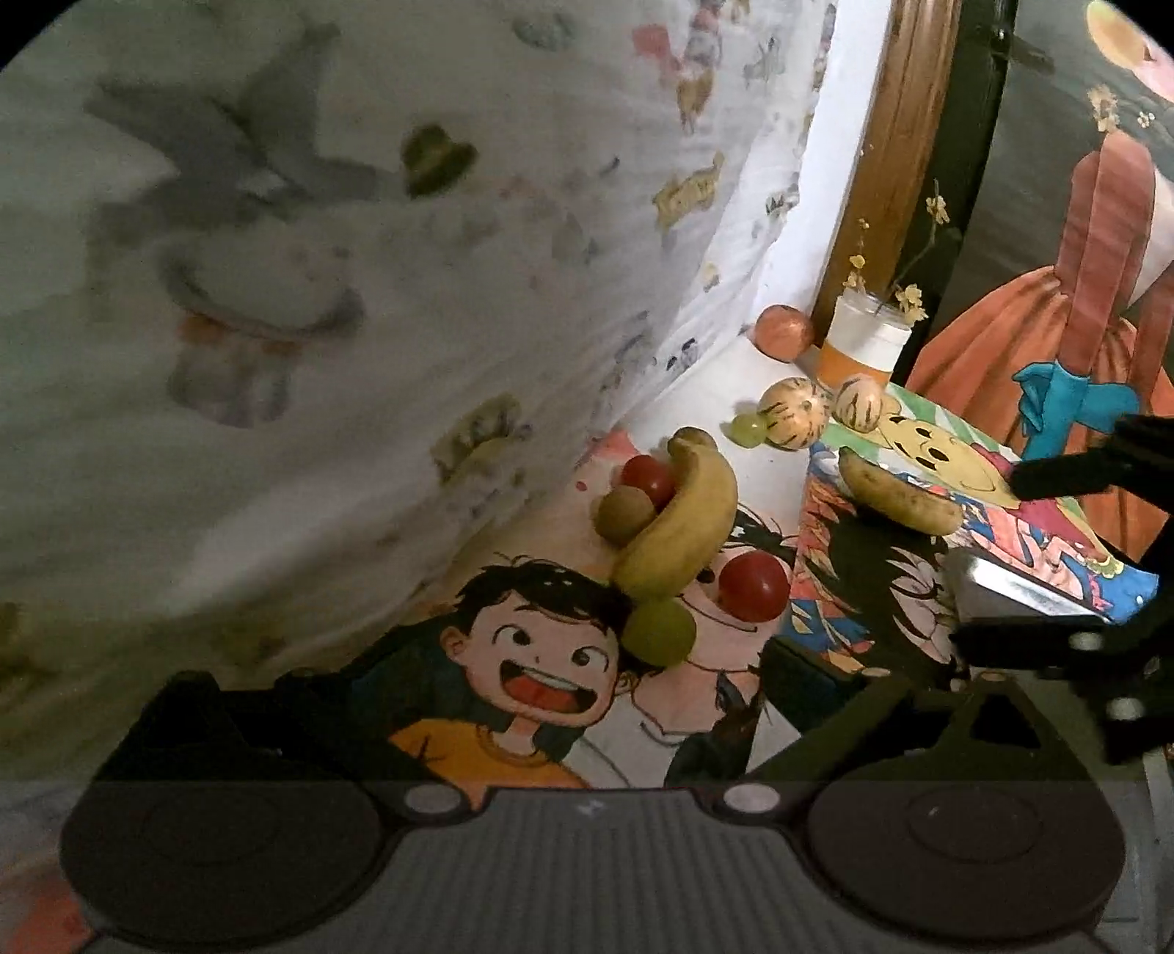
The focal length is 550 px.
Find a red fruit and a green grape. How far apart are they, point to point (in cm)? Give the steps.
Red fruit: pixel (752, 584), depth: about 22.6 cm
Green grape: pixel (662, 630), depth: about 19.7 cm
Difference in the image plane: about 4.5 cm
Depth difference = 22.6 - 19.7 = 2.9 cm
Total distance = sqrt(difference in the image plane^2 + depth difference^2) = sqrt(4.5^2 + 2.9^2) = 5.4 cm
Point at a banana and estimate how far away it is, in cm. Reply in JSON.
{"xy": [907, 505], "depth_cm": 31.5}
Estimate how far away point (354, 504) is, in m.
0.107
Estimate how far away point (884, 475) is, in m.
0.324
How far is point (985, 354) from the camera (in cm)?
64.1
